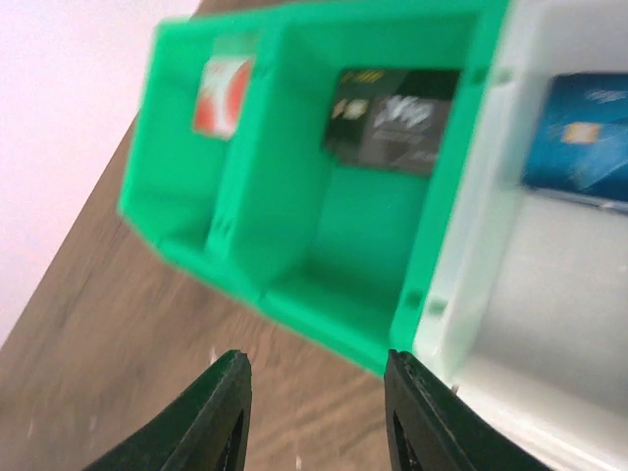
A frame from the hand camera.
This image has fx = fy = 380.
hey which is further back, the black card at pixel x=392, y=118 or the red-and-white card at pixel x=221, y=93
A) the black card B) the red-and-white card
B
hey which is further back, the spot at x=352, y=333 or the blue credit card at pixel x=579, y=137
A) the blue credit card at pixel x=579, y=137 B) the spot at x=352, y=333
B
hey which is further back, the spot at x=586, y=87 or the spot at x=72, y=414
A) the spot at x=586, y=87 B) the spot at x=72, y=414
B
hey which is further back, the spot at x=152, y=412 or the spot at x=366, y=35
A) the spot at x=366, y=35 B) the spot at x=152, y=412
B
